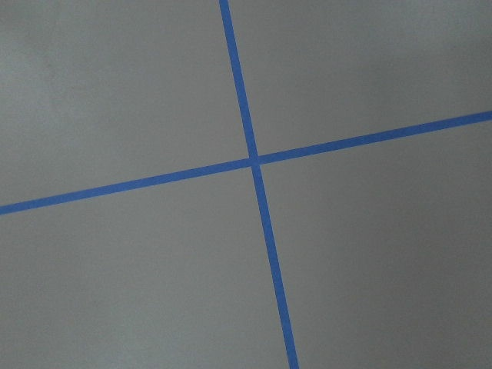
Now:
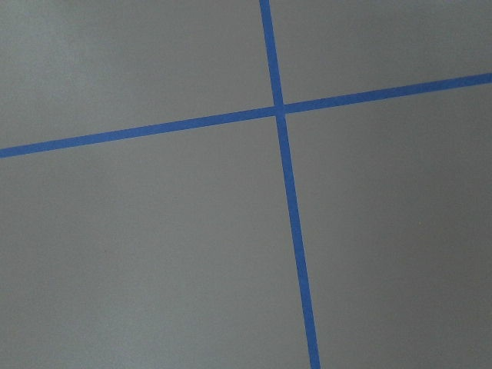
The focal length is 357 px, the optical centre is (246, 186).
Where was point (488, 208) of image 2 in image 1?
[455, 246]
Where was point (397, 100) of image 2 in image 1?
[363, 147]
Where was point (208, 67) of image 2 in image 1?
[186, 124]
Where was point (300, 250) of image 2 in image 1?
[280, 293]
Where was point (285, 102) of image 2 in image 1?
[259, 154]
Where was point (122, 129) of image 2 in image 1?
[107, 185]
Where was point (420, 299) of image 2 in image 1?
[397, 335]
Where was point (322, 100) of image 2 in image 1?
[293, 150]
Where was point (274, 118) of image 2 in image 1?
[249, 168]
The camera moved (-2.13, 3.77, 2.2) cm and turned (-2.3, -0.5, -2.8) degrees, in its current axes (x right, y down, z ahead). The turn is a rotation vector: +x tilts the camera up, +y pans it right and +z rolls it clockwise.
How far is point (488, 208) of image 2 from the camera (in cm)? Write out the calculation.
Match in image 1: (455, 246)
Lens distortion: small
Corrected for the turn = (455, 246) rotated by (2.3, 0.5, 2.8) degrees = (455, 242)
Shift in y = 242 - 208 = 34 px
Pixels from centre = 242 - 186 = 56 px
Depth = (focal length * move down - pixels from centre * move ahead) / shift = (357 * 3.77 - 56 * 2.2) / 34 = (1345.89 - 123.2) / 34 = 1222.69 / 34 = 36.0 cm
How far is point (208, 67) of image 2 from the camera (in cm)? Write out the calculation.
Match in image 1: (186, 124)
Lens distortion: small
Corrected for the turn = (186, 124) rotated by (2.3, 0.5, 2.8) degrees = (192, 106)
Shift in y = 106 - 67 = 39 px
Pixels from centre = 106 - 186 = -80 px
Depth = (focal length * move down - pixels from centre * move ahead) / shift = (357 * 3.77 - (-80) * 2.2) / 39 = (1345.89 - (-176)) / 39 = 1521.89 / 39 = 39.0 cm
